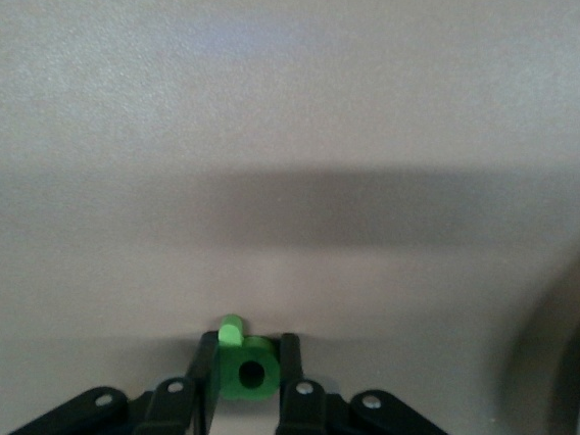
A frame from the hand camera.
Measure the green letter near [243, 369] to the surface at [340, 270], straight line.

Estimated: 54 mm.

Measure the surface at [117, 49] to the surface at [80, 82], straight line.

Estimated: 18 mm.

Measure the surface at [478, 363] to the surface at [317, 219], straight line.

Estimated: 89 mm.

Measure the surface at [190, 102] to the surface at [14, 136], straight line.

Estimated: 66 mm.

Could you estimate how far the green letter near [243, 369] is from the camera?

Close to 152 mm.

